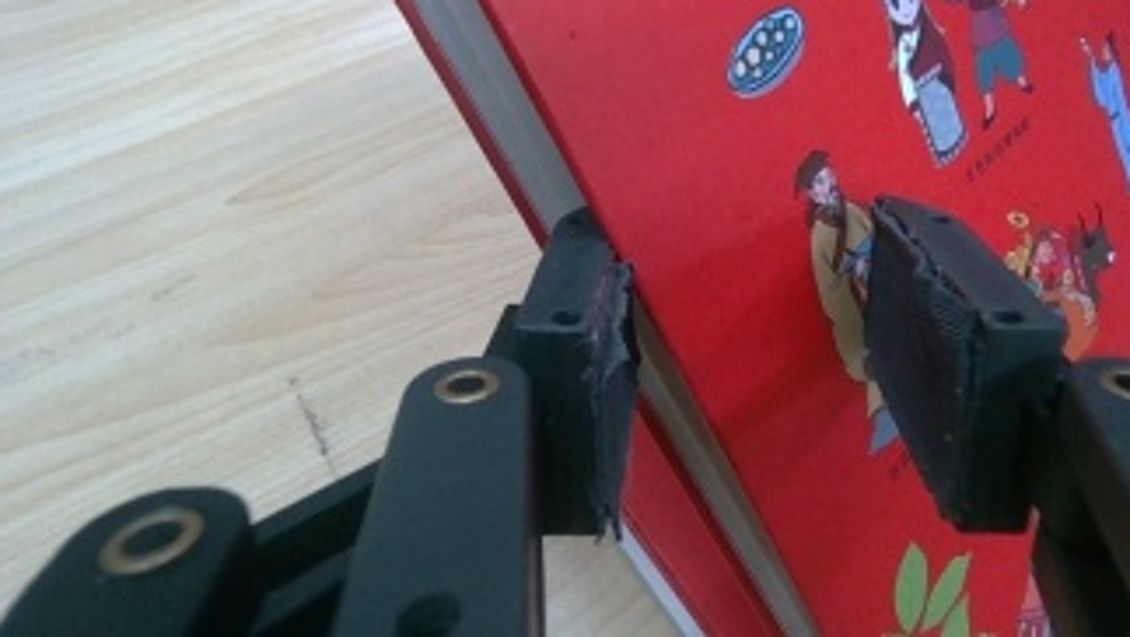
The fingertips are 0.138 m off the table.
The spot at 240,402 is 0.000 m above the table.
